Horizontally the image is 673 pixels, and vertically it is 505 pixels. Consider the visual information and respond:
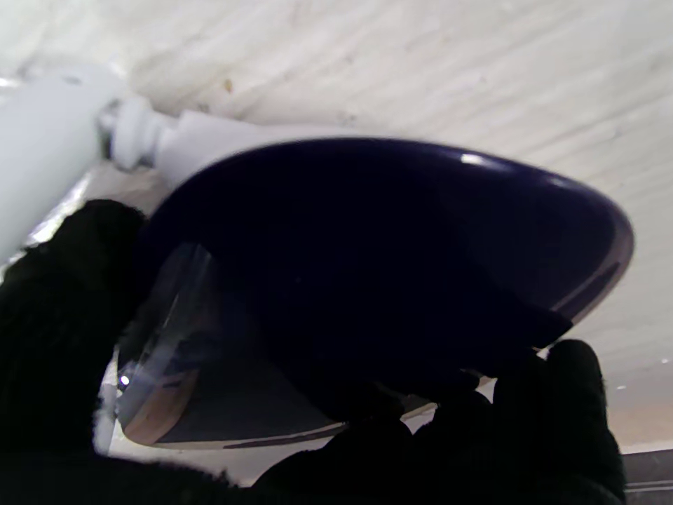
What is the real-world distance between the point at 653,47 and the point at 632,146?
0.084 feet

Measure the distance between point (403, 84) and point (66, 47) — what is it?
0.059 meters

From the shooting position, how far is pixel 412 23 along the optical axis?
0.066 metres

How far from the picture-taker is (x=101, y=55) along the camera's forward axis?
0.213 feet

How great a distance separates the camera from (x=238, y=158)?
0.071 metres

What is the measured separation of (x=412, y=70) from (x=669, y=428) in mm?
382

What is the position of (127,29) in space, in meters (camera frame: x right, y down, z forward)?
(-0.035, -0.038, 0.066)

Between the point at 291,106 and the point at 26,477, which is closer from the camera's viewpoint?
the point at 26,477

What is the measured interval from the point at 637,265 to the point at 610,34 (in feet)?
0.318

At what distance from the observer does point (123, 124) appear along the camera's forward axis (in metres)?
0.067

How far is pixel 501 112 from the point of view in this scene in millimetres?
81

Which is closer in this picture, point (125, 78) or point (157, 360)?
point (125, 78)

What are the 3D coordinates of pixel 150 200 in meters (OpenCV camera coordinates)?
(-0.041, -0.012, 0.087)

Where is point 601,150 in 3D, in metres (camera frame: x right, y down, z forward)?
(0.064, -0.025, 0.090)

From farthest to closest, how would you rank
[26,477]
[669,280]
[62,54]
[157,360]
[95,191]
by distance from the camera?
[669,280], [157,360], [95,191], [62,54], [26,477]

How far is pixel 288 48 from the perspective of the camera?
0.069m

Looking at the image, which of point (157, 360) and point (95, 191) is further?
point (157, 360)

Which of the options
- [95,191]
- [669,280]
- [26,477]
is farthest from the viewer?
[669,280]

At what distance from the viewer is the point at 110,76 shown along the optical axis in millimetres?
65

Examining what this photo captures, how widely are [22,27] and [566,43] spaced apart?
9.5 cm

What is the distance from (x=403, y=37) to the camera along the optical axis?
0.068 metres

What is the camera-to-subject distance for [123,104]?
0.067 meters
